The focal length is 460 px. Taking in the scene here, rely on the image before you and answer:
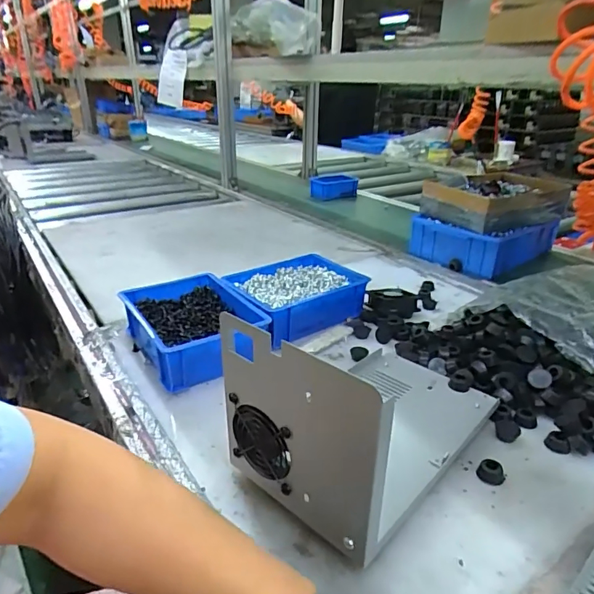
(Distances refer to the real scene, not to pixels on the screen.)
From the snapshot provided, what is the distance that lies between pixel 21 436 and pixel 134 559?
0.100 m

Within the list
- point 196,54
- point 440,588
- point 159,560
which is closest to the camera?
point 159,560

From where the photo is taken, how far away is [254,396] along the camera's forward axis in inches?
14.70

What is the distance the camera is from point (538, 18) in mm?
725

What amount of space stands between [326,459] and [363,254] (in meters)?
0.748

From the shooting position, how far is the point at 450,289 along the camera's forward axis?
0.853m

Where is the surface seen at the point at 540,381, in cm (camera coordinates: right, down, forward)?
(27.7, 9.7, 52.2)

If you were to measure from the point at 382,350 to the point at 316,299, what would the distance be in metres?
0.122

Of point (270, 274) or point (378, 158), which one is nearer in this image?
point (270, 274)

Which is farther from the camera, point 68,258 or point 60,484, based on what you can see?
point 68,258

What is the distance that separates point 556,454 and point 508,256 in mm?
525

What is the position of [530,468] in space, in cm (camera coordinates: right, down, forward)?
(22.9, 16.9, 45.0)

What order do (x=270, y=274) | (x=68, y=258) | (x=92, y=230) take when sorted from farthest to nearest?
(x=92, y=230), (x=68, y=258), (x=270, y=274)

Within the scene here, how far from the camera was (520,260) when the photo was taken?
0.949 metres

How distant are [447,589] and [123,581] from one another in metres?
0.230

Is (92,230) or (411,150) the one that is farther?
(411,150)

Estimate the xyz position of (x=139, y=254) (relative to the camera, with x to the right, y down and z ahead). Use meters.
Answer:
(-0.356, -0.097, 1.035)

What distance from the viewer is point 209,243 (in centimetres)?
107.5

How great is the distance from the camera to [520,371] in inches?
21.66

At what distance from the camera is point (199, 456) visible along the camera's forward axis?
466mm

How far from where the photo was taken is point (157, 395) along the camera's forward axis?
21.47 inches

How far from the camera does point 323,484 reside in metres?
0.346

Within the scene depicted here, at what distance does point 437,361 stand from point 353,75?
2.305ft
